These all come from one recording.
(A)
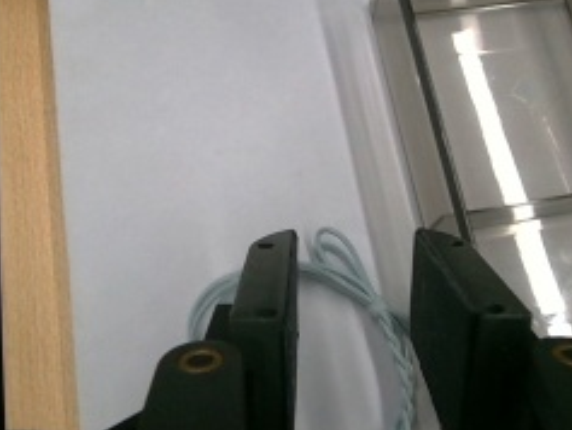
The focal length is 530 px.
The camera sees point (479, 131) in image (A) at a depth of 158 millimetres.
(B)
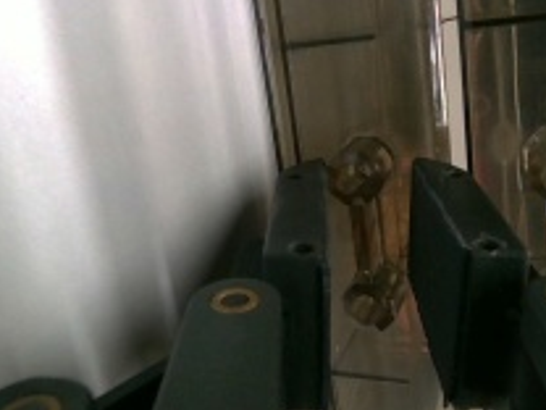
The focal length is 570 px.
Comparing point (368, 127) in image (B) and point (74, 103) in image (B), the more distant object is point (368, 127) in image (B).
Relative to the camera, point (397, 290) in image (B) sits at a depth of 95 millimetres.
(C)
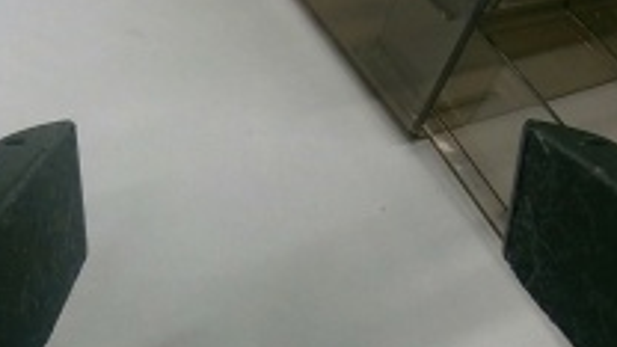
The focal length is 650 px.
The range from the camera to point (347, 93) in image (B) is 92 millimetres.
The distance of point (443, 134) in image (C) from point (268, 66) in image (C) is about 50 millimetres.
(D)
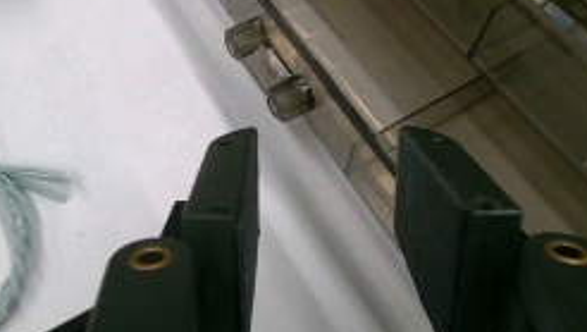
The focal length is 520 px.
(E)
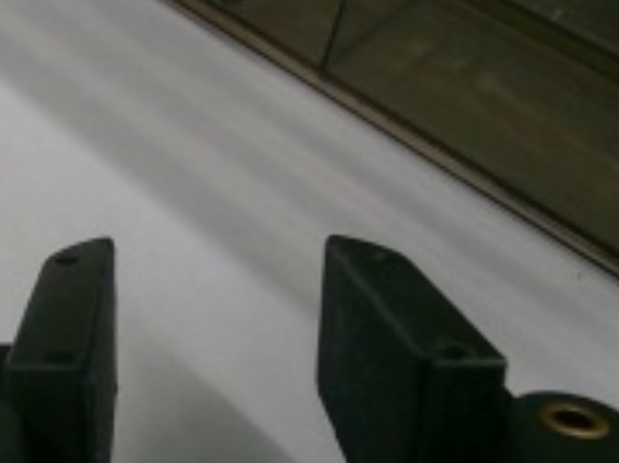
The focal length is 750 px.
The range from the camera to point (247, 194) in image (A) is 149 millimetres.
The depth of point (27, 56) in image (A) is 183 millimetres.
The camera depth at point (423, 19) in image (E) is 149 millimetres.
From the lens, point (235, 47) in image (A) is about 164 millimetres away.
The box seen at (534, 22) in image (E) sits 139 millimetres from the camera.
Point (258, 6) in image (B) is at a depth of 105 millimetres.
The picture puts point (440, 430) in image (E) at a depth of 72 millimetres.
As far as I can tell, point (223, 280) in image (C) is 131 millimetres from the camera.
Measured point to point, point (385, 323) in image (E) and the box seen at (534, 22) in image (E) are 81 millimetres apart.
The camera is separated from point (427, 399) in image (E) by 71 millimetres.
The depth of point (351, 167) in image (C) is 159 millimetres.
